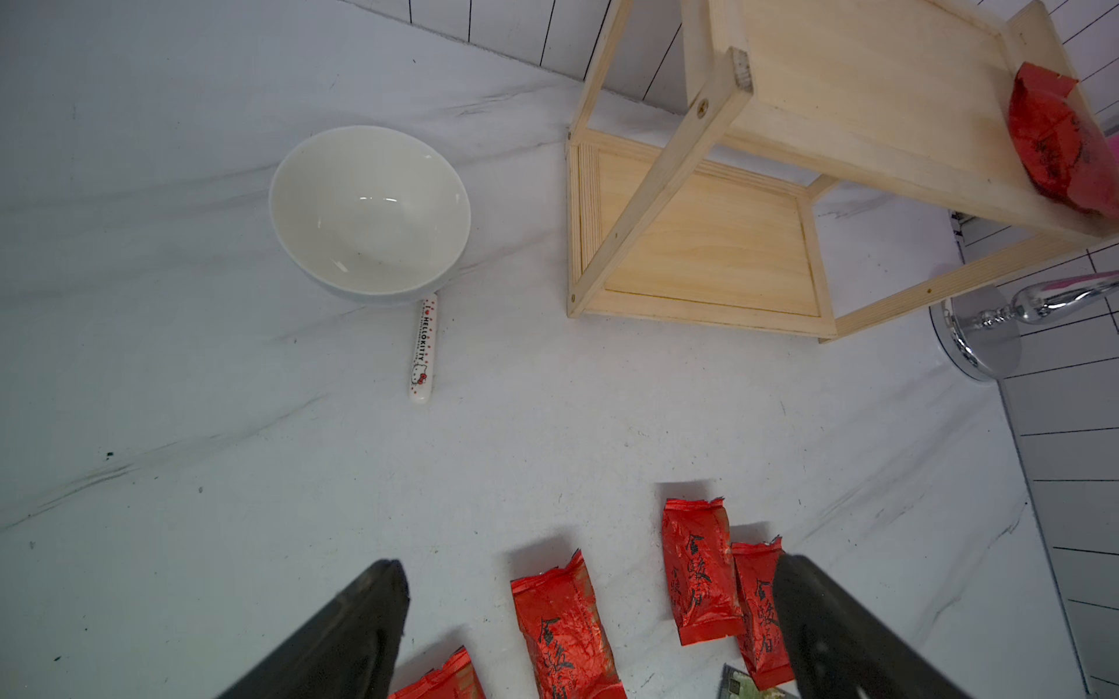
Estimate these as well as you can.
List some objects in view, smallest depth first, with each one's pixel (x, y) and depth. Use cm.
- wooden shelf rack: [791, 101], 18.1 cm
- red foil packet: [569, 650], 25.8 cm
- white printed tube: [422, 373], 28.9 cm
- red foil packet: [699, 568], 30.0 cm
- red foil packet: [762, 648], 30.5 cm
- white bowl: [374, 214], 30.7 cm
- silver metal stand: [978, 330], 50.5 cm

